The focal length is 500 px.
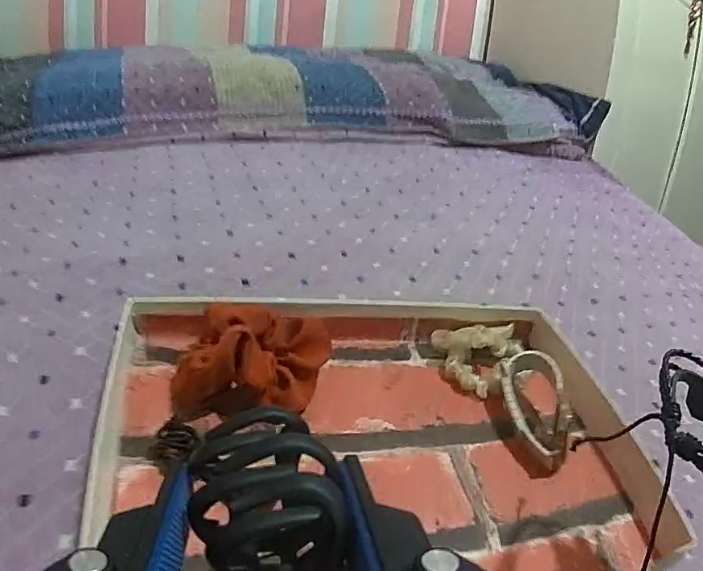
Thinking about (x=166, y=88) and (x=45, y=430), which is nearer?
(x=45, y=430)

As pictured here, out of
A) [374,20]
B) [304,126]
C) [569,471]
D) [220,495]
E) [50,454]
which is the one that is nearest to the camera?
[220,495]

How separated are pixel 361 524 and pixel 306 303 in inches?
10.52

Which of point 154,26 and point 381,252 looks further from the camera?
point 154,26

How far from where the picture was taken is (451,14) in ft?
4.92

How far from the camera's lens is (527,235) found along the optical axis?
64.7cm

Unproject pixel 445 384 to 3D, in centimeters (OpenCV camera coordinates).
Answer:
(6.9, 7.0, 35.1)

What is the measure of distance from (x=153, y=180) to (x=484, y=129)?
2.437 ft

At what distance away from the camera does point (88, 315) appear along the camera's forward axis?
0.35 metres

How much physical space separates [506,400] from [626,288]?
0.35m

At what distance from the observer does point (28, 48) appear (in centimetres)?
110.3

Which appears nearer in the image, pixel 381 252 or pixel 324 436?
pixel 324 436

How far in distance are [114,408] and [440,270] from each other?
34.8 centimetres

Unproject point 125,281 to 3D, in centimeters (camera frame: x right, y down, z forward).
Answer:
(-19.3, -0.6, 39.5)

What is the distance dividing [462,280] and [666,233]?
64.8cm

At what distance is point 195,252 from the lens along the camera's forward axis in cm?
45.9

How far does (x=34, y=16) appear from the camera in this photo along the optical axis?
1.06 metres

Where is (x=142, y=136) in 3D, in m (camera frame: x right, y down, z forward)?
(-0.341, -0.261, 0.761)

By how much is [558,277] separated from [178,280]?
41.6 centimetres

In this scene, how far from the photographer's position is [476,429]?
1.044 feet

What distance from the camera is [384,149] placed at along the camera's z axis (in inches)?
35.56

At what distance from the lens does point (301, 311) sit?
35.1cm

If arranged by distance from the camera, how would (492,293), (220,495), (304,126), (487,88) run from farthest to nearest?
(487,88)
(304,126)
(492,293)
(220,495)
